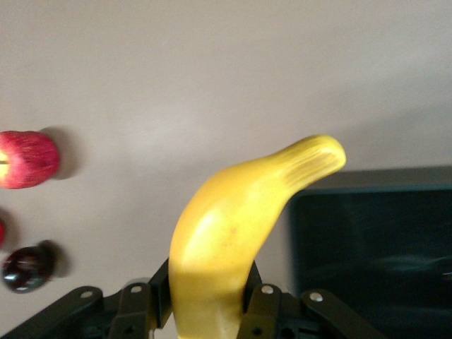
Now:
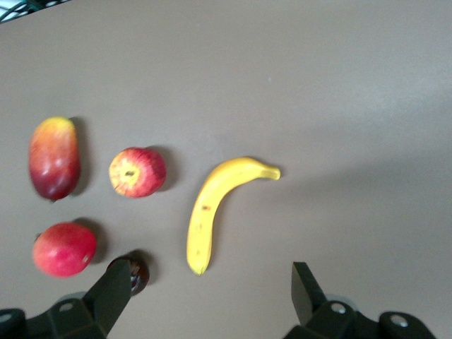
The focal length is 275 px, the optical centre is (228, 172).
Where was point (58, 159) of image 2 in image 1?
out of view
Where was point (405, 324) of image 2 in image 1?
on the gripper
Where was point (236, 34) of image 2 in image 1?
out of view
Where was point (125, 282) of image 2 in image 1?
on the gripper
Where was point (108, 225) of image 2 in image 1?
[16, 214]
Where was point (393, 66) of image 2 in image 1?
[324, 16]
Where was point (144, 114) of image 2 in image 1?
[34, 90]
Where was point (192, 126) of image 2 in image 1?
[84, 103]
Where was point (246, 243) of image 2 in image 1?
[153, 240]
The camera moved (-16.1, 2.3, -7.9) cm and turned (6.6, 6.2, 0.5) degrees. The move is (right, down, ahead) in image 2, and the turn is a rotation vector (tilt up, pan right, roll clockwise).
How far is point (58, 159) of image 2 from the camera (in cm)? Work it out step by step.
In image 1: out of view, so can't triangulate
Depth ≈ 37.7 cm
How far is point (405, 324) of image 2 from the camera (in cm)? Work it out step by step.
In image 1: it moves with the camera, so can't triangulate
Depth ≈ 9.3 cm
